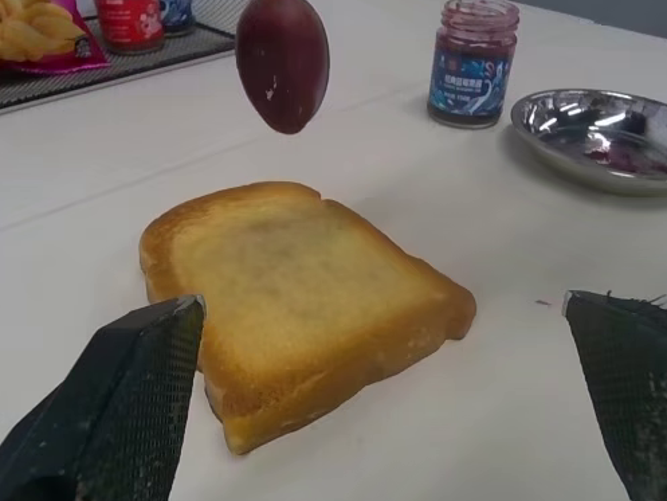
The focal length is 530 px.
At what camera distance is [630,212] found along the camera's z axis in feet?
1.023

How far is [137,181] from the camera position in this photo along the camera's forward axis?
328 millimetres

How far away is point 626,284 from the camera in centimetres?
25.9

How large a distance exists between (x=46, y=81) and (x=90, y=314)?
31.0 cm

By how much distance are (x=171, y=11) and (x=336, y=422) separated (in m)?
0.491

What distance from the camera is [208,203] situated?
273 millimetres

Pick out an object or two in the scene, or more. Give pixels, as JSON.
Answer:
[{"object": "spoon", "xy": [281, 50]}]

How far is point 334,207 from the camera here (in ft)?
0.889

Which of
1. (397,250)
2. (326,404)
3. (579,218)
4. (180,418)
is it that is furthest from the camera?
(579,218)

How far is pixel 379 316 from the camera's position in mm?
204

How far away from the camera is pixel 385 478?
0.178 meters

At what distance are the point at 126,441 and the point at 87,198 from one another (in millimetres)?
278

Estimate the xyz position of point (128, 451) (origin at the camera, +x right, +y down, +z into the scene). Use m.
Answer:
(-0.026, 0.026, 0.067)

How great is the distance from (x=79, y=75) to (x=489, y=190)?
1.194 feet

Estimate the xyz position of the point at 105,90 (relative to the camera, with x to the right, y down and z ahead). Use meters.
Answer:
(-0.189, -0.133, 0.444)

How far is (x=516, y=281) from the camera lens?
0.261m

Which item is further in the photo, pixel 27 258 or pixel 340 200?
pixel 340 200

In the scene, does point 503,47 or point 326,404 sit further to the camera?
point 503,47
